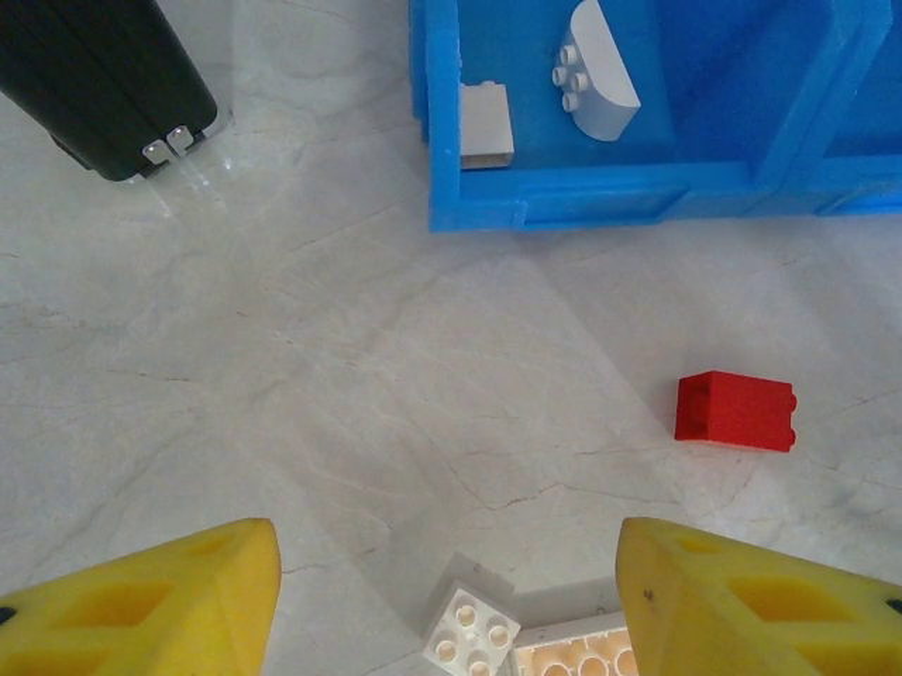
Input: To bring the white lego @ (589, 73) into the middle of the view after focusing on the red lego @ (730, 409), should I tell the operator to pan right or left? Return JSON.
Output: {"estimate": "left"}
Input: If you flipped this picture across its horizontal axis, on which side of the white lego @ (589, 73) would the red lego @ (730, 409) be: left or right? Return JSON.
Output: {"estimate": "right"}
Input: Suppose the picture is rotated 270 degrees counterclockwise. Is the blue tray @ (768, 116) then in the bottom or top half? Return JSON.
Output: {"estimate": "bottom"}
